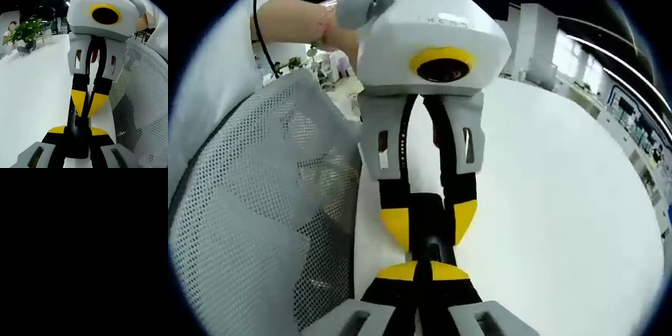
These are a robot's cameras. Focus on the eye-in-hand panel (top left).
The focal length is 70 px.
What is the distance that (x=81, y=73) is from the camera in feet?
0.346

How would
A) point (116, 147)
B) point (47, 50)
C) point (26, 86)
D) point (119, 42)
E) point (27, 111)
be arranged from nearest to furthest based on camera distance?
point (116, 147), point (119, 42), point (27, 111), point (26, 86), point (47, 50)

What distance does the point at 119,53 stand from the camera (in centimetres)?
9.6

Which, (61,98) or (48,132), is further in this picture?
(61,98)

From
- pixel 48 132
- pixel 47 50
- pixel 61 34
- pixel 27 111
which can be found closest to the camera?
pixel 48 132

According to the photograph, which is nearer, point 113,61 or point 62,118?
point 113,61

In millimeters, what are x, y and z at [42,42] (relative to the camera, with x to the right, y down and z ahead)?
(-445, -466, 629)

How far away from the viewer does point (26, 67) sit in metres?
0.265

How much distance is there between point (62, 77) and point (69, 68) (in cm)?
12.9

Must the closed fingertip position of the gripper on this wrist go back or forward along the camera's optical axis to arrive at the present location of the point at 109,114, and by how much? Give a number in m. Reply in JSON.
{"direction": "forward", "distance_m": 0.031}

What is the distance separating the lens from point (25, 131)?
9.6cm

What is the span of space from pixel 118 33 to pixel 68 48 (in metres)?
0.449

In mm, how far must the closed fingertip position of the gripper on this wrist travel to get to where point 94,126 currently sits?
41

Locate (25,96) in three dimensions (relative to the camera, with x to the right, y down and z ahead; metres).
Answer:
(-0.164, 0.030, 0.159)

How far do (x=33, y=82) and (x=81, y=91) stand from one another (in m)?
0.183

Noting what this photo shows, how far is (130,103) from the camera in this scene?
160 mm

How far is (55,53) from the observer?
374mm

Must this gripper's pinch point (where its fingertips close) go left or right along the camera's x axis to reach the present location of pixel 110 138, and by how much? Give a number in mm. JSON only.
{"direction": "right", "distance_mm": 44}

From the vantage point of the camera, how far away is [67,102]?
0.539 ft

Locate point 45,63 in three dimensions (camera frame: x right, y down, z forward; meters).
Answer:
(-0.164, -0.091, 0.283)

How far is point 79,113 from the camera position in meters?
0.123

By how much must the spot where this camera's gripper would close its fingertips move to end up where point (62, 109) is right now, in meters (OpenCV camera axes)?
(-0.035, -0.005, 0.030)

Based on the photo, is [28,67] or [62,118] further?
[28,67]

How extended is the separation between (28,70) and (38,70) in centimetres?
5.6

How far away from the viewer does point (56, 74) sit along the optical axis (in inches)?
9.28

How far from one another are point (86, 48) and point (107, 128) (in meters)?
0.150

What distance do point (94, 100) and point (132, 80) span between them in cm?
13.4
